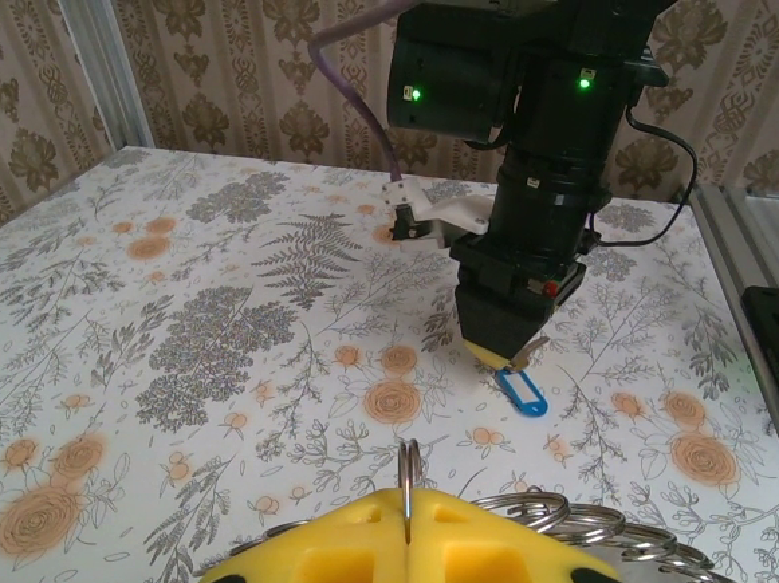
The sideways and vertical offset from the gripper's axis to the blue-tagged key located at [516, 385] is 8.2 centimetres to the right and 13.1 centimetres down.
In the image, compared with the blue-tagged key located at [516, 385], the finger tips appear lower.
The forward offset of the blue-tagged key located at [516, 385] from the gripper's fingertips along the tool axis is 24.7 centimetres.
